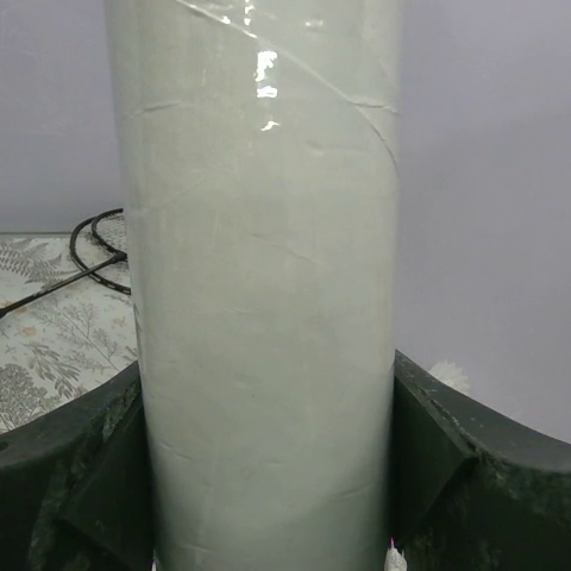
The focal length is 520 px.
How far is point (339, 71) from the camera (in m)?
0.086
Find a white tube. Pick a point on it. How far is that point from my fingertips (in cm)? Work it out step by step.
Where the fingertips would meet: pixel (273, 354), depth ≈ 14.9 cm
White tube: pixel (255, 82), depth ≈ 8.3 cm
Forward = object depth - fingertip depth = 8.3 - 14.9 = -6.6 cm
Right of the fingertips ≈ -0.3 cm
Down from the fingertips ≈ -5.2 cm
Distance = √(forward² + right² + down²) = √((-6.6)² + (-0.3)² + (-5.2)²) = 8.4 cm
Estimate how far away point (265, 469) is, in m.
0.096
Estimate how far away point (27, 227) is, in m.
0.768
